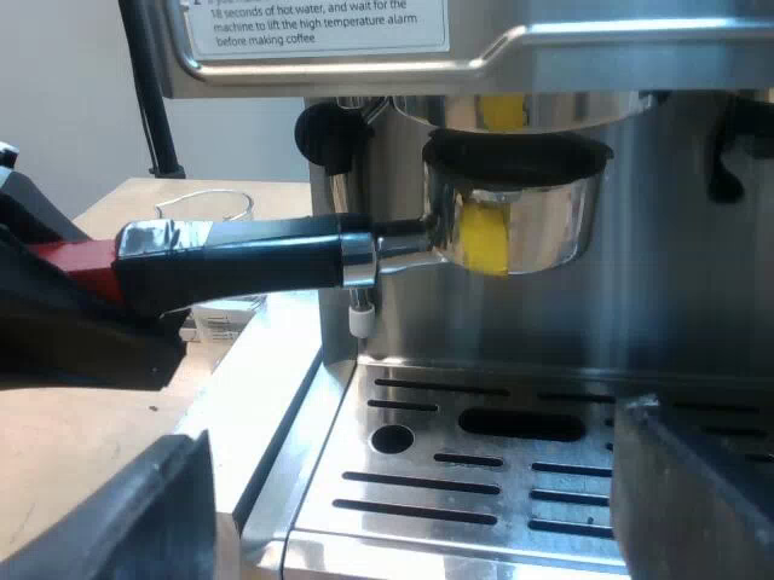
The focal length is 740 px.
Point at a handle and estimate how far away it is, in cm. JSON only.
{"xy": [173, 265], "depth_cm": 23.5}
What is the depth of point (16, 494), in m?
0.399
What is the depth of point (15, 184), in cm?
24.0
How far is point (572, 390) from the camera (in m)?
0.349
